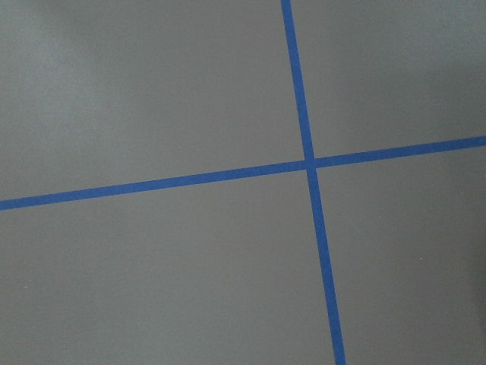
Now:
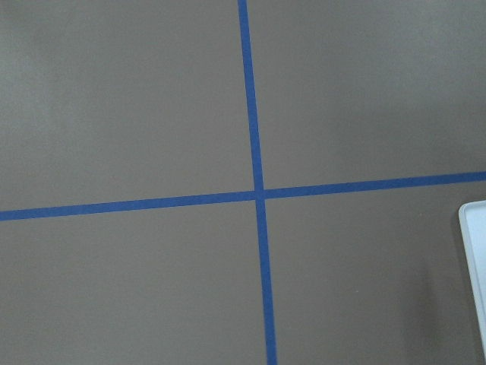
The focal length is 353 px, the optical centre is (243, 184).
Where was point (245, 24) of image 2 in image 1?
out of view
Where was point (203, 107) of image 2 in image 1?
[247, 77]
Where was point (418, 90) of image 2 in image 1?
[475, 44]
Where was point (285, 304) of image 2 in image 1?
[343, 275]
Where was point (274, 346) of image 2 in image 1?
[335, 318]
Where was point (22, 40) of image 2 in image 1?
[61, 23]
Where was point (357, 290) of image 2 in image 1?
[420, 259]
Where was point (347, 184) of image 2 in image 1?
[403, 148]
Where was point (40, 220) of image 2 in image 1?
[91, 200]
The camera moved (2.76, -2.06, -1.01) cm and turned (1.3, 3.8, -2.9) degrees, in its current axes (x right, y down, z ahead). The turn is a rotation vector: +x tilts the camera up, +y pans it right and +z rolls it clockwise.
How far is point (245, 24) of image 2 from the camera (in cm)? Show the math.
In image 1: out of view, so can't triangulate
Estimated depth ~ 39.6 cm
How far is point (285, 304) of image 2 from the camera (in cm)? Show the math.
In image 1: (343, 275)
Lens distortion: small
Without the rotation = (343, 275) rotated by (-1.3, -3.8, 2.9) degrees = (314, 286)
Shift in x = 314 - 285 = 29 px
Pixels from centre = 314 - 243 = 71 px
Depth = (focal length * move right - pixels from centre * move ahead) / shift = (353 * 2.76 - 71 * (-1.01)) / 29 = (974.28 - (-71.71)) / 29 = 1045.99 / 29 = 36.1 cm
